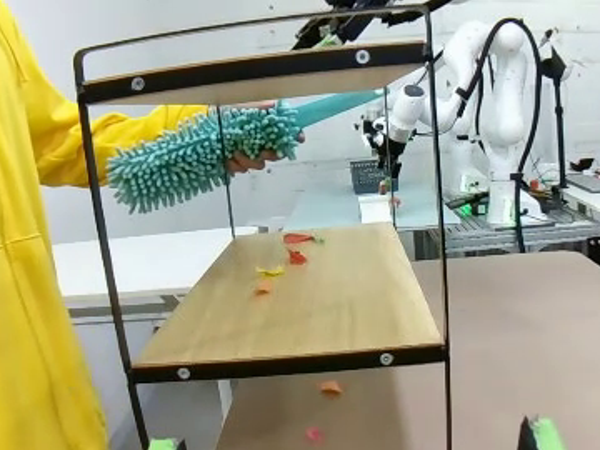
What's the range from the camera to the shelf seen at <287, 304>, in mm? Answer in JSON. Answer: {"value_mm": 462}
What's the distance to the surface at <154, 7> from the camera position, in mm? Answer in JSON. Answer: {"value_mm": 3570}
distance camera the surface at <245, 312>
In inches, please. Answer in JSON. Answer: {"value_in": 17.9}
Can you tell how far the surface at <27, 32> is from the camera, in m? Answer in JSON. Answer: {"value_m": 1.966}
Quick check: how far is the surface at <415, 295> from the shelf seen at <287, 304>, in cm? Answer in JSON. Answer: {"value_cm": 9.8}
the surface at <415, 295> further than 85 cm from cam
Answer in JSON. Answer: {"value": false}
